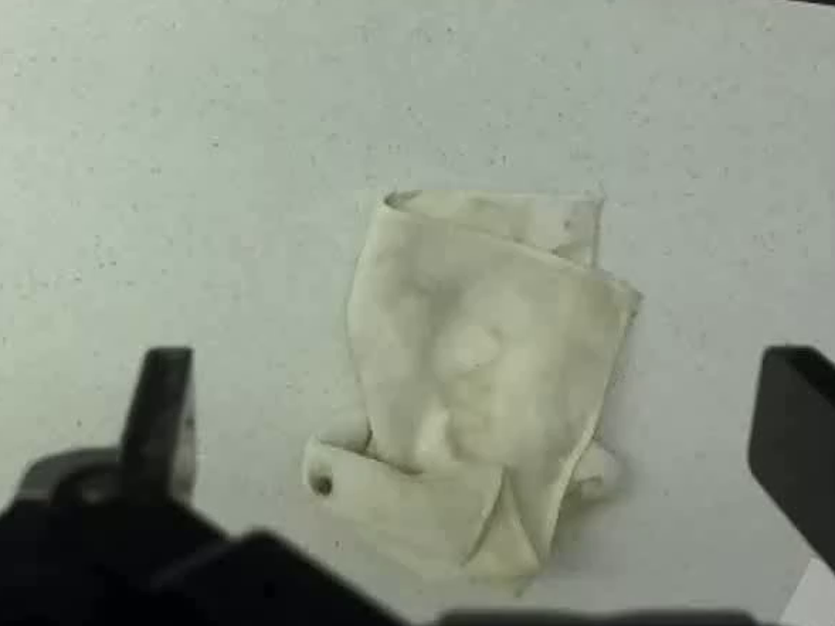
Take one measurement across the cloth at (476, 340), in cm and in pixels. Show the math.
Real size ≈ 22.0 cm
Endpoints: (448, 576), (494, 195)
Size in pixels = √((494 − 448)² + (576 − 195)²) = 384 px
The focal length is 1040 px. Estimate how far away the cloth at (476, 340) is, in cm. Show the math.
Distance = focal length × real size ÷ size in pixels = 1040 × 22.0 ÷ 384 = 59.6 cm
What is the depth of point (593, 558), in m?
0.584
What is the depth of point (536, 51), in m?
0.539
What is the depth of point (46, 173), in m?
0.555
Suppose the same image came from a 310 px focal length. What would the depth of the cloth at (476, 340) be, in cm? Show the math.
Distance = focal length × real size ÷ size in pixels = 310 × 22.0 ÷ 384 = 17.8 cm
